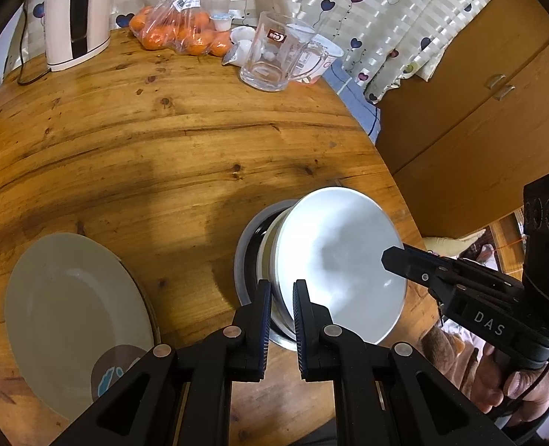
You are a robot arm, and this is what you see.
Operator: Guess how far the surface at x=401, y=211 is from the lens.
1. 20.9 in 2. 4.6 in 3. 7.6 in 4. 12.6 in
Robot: 4. 12.6 in
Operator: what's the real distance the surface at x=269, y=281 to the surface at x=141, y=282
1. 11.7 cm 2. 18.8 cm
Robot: 1. 11.7 cm
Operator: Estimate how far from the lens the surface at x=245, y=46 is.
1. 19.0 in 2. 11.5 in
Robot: 2. 11.5 in
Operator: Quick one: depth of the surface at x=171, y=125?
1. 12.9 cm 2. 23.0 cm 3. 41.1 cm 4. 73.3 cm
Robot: 2. 23.0 cm
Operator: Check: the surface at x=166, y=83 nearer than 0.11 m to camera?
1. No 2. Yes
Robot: 1. No
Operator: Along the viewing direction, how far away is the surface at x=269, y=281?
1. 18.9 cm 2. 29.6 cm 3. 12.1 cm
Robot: 3. 12.1 cm
